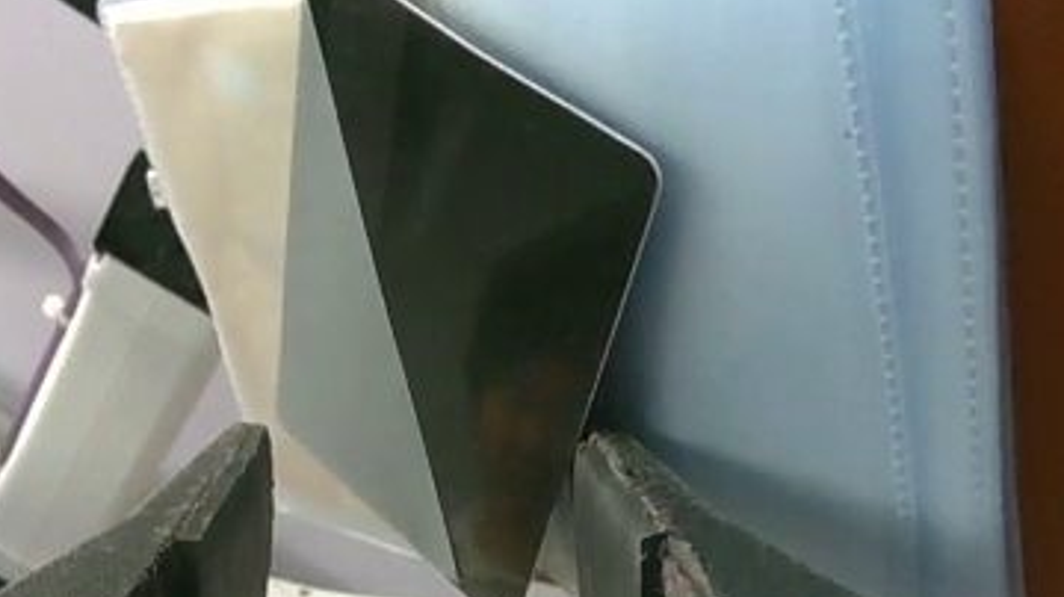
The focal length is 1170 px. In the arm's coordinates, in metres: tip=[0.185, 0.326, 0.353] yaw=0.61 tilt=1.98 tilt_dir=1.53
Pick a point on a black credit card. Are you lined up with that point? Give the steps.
Black credit card: at (483, 311)
Where the gripper would land if it went straight down: (428, 453)
Error right in the image ≈ 0.020 m
Error up in the image ≈ -0.008 m (measured in the arm's xy plane; from this camera angle, the point appears above the landing spot)
Image right, in the arm's axes = (cos(yaw), sin(yaw)) = (cos(0.61), sin(0.61)) = (0.820, 0.573)
Image up, in the arm's axes = (-sin(yaw), cos(yaw)) = (-0.573, 0.820)
Move = error right × image right + error up × image up = 0.020 × (0.820, 0.573) + (-0.008) × (-0.573, 0.820) = (0.021, 0.005) m
New position = tip + move = (0.185, 0.326) + (0.021, 0.005) = (0.206, 0.331) m
Distance to move = √(0.021² + 0.005²) = 0.022 m
Lined up (within 0.02 m)? 0.022 ≥ 0.02, so no
